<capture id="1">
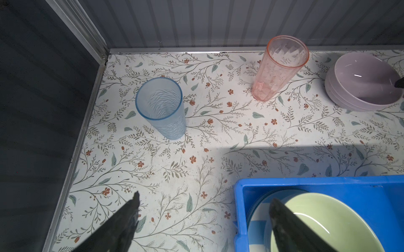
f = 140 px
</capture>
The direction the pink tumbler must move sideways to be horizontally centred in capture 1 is left.
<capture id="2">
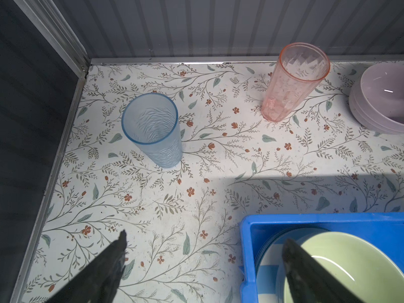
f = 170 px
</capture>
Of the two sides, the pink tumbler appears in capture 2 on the right.
